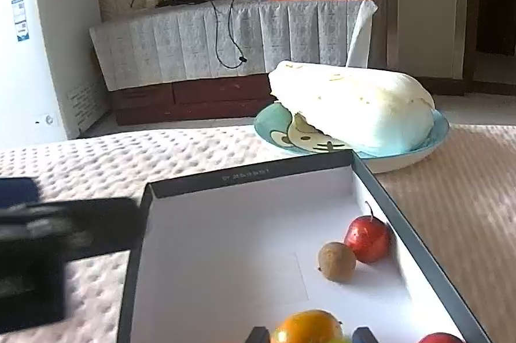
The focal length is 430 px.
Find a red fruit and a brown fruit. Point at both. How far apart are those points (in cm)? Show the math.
Red fruit: pixel (368, 240), depth ~ 28.5 cm
Brown fruit: pixel (336, 262), depth ~ 27.7 cm
Gap across the image ~ 2.6 cm
Depth gap = 28.5 - 27.7 = 0.8 cm
Straight-line distance = sqrt(gap across the image**2 + depth gap**2) = sqrt(2.6**2 + 0.8**2) = 2.7 cm
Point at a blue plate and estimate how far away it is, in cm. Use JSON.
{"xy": [419, 146], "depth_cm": 40.5}
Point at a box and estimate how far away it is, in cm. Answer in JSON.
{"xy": [246, 174], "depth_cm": 34.3}
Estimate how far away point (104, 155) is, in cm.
48.2
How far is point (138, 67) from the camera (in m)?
1.71
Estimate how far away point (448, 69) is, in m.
2.00
